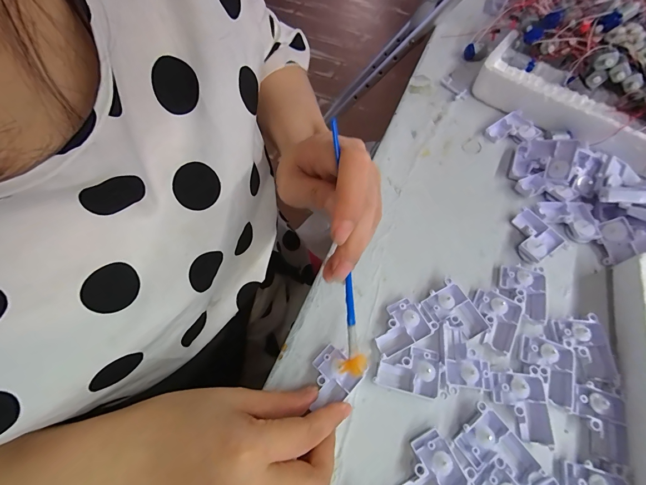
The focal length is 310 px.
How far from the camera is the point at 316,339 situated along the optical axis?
0.257 m

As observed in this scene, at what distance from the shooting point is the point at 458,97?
1.300ft

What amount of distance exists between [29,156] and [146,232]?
0.229ft

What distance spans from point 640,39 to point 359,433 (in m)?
0.496

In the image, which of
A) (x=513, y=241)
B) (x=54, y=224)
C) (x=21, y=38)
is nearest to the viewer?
(x=21, y=38)

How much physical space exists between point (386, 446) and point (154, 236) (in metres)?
0.215

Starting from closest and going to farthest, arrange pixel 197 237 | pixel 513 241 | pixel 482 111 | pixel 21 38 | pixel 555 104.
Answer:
pixel 21 38
pixel 197 237
pixel 513 241
pixel 555 104
pixel 482 111

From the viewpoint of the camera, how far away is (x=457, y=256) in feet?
0.969

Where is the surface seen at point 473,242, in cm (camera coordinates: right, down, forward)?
(14.5, 0.0, 30.1)

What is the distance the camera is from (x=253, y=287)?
0.990 ft

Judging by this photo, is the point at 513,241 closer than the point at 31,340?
No

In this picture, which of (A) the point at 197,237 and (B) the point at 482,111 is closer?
(A) the point at 197,237

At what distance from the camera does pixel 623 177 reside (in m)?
0.312

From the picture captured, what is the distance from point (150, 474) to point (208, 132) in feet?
0.666

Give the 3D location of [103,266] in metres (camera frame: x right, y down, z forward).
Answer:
(-0.130, 0.014, 0.186)

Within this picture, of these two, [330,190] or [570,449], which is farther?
[570,449]

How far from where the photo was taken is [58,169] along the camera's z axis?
0.441 ft

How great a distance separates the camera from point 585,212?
31.2cm

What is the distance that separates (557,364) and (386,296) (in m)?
0.138

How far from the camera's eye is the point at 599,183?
1.023ft

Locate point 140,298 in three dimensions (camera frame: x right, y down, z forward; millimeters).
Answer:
(-118, 36, 203)

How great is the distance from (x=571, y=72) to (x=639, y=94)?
0.232ft

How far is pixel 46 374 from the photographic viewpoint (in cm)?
17.2
